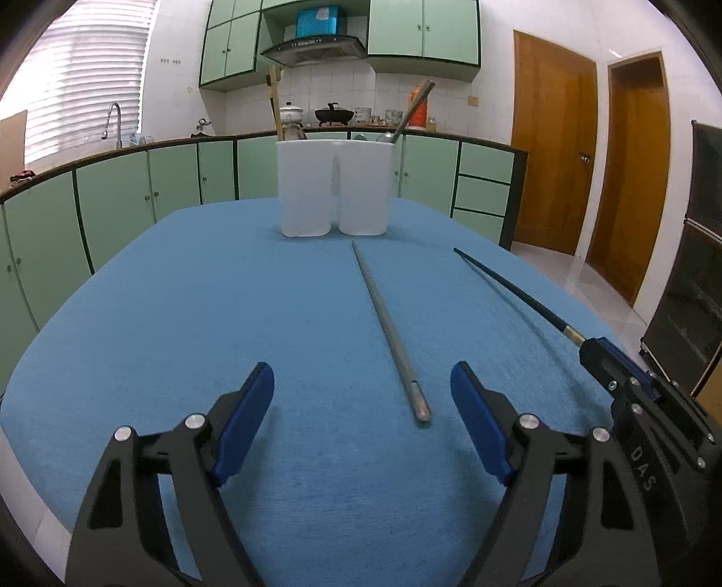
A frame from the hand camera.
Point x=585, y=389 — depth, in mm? About 133 mm.
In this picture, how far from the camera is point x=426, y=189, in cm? Looks like 172.1 cm.
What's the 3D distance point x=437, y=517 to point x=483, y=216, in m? 1.925 m
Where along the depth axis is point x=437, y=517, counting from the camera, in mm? I'd estimate 80 mm.
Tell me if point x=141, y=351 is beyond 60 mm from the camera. Yep.
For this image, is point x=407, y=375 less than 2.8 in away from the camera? Nope.
